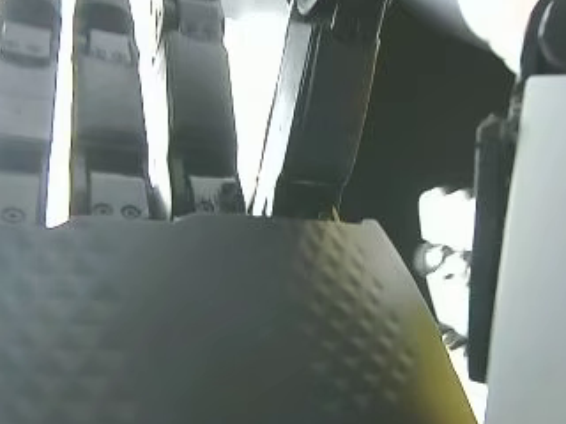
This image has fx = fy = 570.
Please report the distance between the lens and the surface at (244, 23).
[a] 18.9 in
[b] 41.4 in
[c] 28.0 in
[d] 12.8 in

[a] 18.9 in

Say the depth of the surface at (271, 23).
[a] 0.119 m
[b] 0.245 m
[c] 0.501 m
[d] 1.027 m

[c] 0.501 m

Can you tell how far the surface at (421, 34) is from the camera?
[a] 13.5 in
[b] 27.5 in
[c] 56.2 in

[b] 27.5 in

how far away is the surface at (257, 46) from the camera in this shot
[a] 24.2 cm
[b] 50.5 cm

[b] 50.5 cm

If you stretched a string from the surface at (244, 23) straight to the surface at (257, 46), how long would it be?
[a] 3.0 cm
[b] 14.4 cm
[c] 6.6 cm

[a] 3.0 cm

